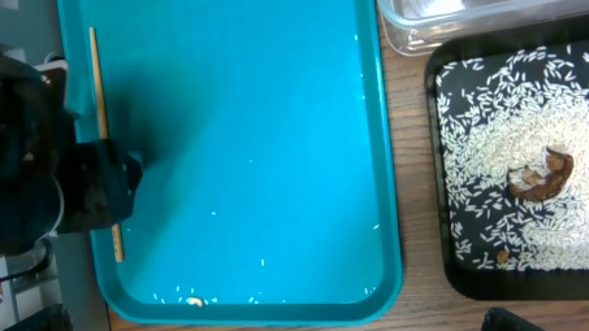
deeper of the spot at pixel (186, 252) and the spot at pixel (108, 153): The spot at pixel (186, 252)
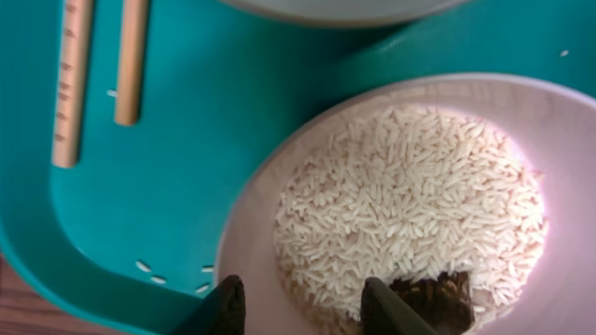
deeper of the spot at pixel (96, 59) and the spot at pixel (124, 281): The spot at pixel (124, 281)
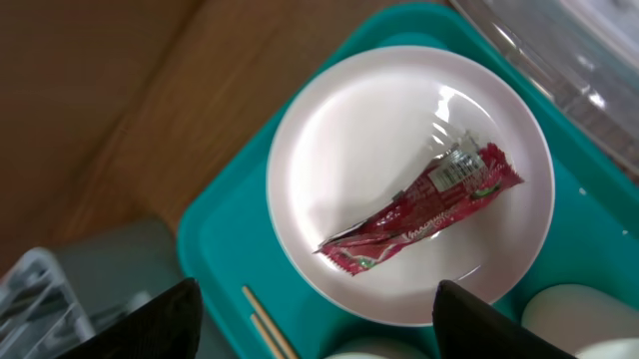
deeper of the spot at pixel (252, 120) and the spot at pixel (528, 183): The spot at pixel (252, 120)
